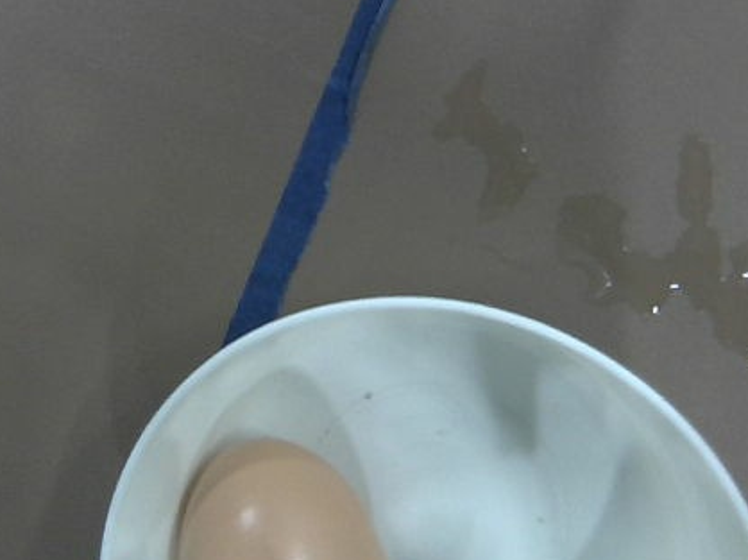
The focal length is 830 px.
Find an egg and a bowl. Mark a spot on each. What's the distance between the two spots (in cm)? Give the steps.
Egg: pixel (272, 517), depth: about 17.0 cm
Bowl: pixel (507, 458), depth: about 18.9 cm
Gap across the image: about 5.2 cm
Depth gap = 18.9 - 17.0 = 1.9 cm
Distance = sqrt(gap across the image^2 + depth gap^2) = sqrt(5.2^2 + 1.9^2) = 5.5 cm
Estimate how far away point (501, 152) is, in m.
0.186
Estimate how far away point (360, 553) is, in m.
0.173
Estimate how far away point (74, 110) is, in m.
0.204
